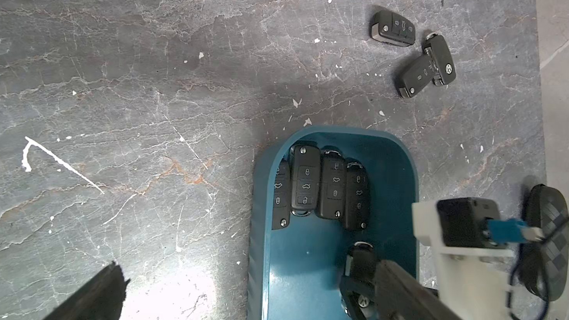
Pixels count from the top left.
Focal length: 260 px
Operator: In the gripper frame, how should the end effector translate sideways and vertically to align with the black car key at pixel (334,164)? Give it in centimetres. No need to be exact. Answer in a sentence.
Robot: In the tool frame, pointing the fingers straight at the black car key at pixel (334,164) calls for a shift of 9cm to the right and 7cm down.
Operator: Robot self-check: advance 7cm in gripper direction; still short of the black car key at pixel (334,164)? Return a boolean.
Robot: true
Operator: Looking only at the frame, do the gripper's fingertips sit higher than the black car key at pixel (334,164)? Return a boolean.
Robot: False.
